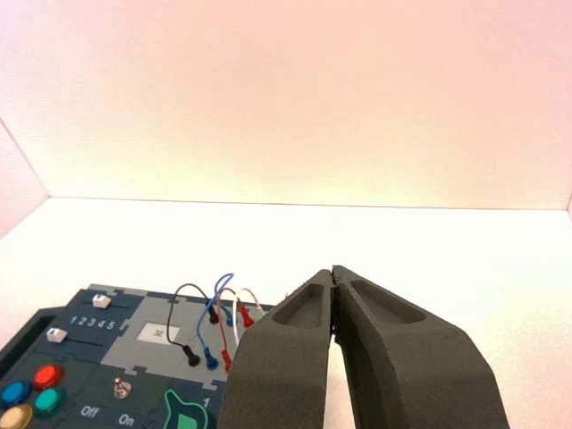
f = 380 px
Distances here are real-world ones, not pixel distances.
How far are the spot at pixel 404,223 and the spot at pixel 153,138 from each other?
20.9 inches

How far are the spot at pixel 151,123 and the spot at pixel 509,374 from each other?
29.0 inches

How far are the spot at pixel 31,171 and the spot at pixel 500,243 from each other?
40.9 inches

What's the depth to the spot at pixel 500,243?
24.7 inches

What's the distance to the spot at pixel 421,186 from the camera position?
27.8 inches

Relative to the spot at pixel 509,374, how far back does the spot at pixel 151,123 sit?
12.5 inches

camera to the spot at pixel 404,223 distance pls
27.9 inches

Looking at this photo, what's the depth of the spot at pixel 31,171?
37.3 inches

